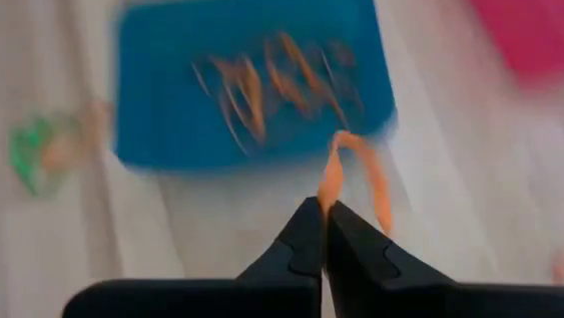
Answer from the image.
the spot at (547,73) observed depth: 10.4 inches
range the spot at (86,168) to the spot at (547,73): 15.8 inches
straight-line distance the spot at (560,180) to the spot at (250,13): 11.1 inches
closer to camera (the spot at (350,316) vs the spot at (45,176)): The spot at (350,316)
